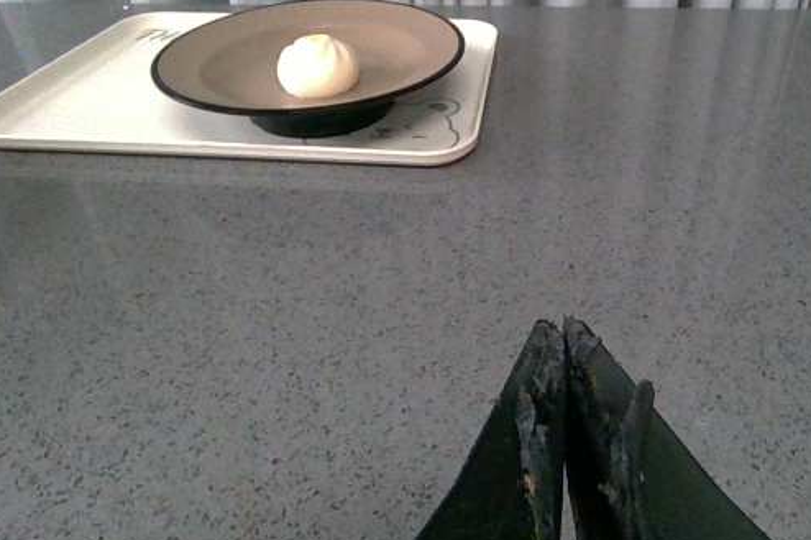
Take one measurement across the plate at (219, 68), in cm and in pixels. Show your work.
Actual span ≈ 20.7 cm
Opposite edges: (153, 77), (456, 61)
Span in the image = sqrt((456 - 153)^2 + (77 - 61)^2) = 303 px
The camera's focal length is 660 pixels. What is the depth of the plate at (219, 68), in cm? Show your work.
Depth = focal length * actual span / span in the image = 660 * 20.7 / 303 = 45.1 cm
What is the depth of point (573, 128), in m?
0.484
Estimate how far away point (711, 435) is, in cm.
25.8
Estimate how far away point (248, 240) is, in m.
0.366
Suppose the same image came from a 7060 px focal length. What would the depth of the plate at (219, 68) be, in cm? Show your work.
Depth = focal length * actual span / span in the image = 7060 * 20.7 / 303 = 482.3 cm
